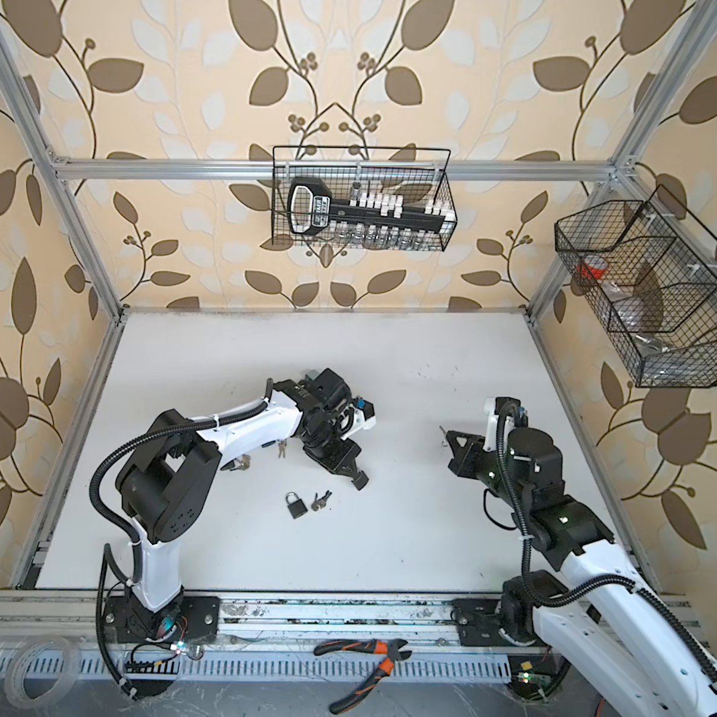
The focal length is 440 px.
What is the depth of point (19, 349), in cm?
87.1
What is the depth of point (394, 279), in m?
1.187
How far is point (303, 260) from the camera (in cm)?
113.9
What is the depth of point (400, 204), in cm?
83.7
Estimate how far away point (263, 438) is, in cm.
60.8
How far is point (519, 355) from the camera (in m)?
1.134
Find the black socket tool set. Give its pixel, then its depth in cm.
(311, 207), 85.8 cm
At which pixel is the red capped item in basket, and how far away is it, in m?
(593, 267), 0.897 m
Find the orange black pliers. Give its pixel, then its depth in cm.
(391, 650), 71.6 cm
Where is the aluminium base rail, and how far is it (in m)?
(401, 624), 0.759 m
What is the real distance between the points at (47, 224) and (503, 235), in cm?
105.1
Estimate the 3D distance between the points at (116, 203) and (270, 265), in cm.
39.0
